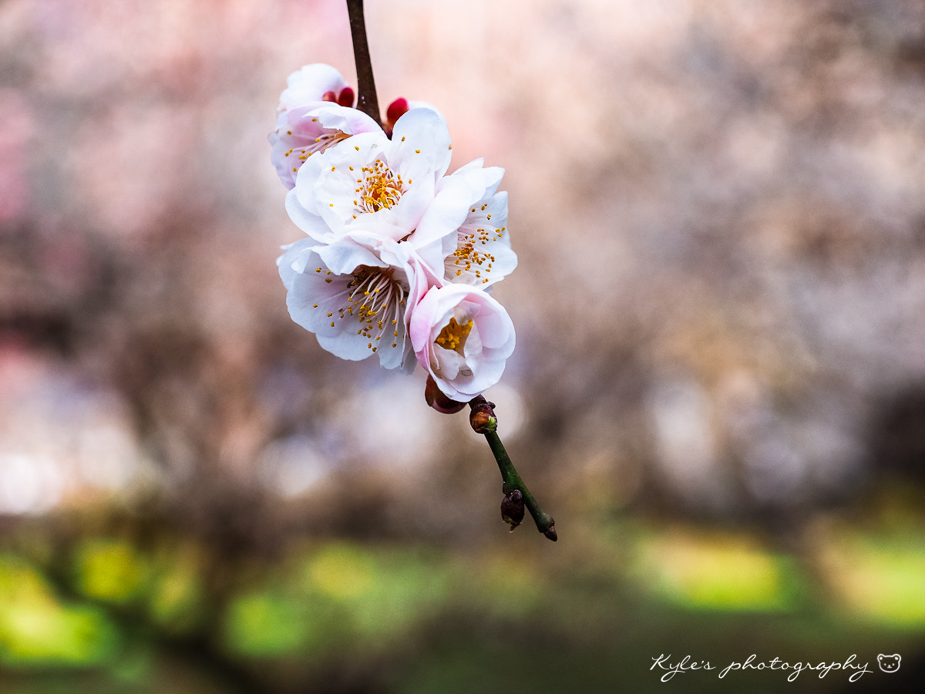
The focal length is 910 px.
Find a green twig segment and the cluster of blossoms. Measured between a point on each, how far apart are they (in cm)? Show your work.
Green twig segment: pixel (508, 466), depth: about 12.9 cm
Cluster of blossoms: pixel (392, 236), depth: about 13.3 cm
Gap across the image: about 3.7 cm
Depth gap = 13.3 - 12.9 = 0.4 cm
Total distance = sqrt(gap across the image^2 + depth gap^2) = sqrt(3.7^2 + 0.4^2) = 3.7 cm
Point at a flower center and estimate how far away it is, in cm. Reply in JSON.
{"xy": [375, 304], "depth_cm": 14.5}
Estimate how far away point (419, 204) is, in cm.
13.3
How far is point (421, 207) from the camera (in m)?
0.133
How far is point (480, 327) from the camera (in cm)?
13.4
